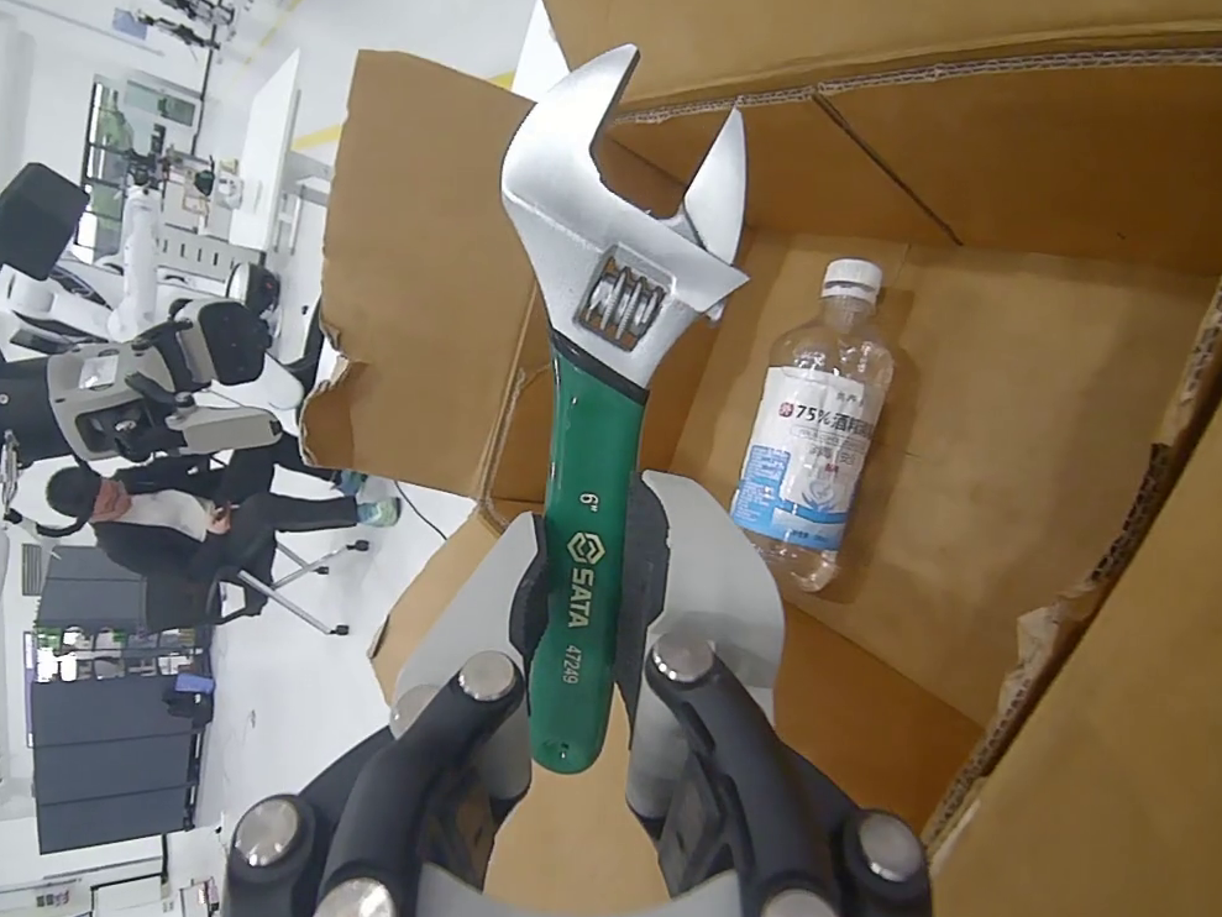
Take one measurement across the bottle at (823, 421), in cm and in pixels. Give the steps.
Physical size: about 6.2 cm
Endpoints: (759, 403), (871, 436)
Size in pixels = sqrt((871 - 759)^2 + (436 - 403)^2) = 117 px
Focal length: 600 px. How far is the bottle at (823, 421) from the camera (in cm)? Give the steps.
Distance = focal length * physical size / size in pixels = 600 * 6.2 / 117 = 31.8 cm
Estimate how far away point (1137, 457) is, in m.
0.243
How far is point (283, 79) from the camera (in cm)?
170.0
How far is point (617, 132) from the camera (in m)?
0.307
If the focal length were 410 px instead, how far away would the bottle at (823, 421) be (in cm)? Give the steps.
Distance = focal length * physical size / size in pixels = 410 * 6.2 / 117 = 21.7 cm
